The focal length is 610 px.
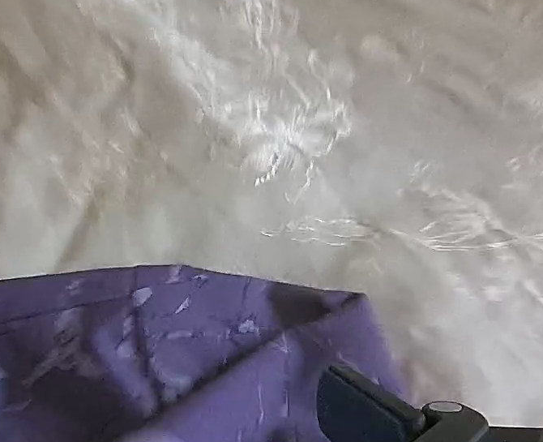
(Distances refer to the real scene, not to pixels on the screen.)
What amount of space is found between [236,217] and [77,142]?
0.265 ft

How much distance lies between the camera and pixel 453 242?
0.274 m

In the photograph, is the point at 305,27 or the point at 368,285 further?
the point at 305,27

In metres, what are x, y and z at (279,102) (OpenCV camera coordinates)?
(0.005, -0.060, 0.309)

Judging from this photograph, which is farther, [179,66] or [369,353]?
[179,66]

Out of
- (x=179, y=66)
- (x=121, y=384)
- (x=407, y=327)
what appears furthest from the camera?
(x=179, y=66)

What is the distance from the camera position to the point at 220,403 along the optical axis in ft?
0.614

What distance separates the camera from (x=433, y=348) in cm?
23.6

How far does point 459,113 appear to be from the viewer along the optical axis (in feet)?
1.112

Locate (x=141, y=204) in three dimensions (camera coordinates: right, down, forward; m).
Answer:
(-0.054, -0.007, 0.248)

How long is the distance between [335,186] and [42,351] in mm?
152

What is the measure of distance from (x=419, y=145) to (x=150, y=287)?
168 millimetres

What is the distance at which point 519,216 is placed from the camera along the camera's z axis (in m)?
0.296

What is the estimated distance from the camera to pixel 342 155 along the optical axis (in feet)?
0.965

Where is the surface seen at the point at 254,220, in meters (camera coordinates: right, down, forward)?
(-0.007, 0.000, 0.256)

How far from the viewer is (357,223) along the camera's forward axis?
0.881 ft

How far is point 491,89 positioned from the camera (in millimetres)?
364

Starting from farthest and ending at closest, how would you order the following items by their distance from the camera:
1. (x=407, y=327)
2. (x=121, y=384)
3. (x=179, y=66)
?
(x=179, y=66) > (x=407, y=327) > (x=121, y=384)

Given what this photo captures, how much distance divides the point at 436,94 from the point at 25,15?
9.68 inches

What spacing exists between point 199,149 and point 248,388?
0.122 metres

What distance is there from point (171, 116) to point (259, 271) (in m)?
0.094

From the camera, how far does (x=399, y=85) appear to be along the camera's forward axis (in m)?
0.343

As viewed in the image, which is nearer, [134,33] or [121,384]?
[121,384]
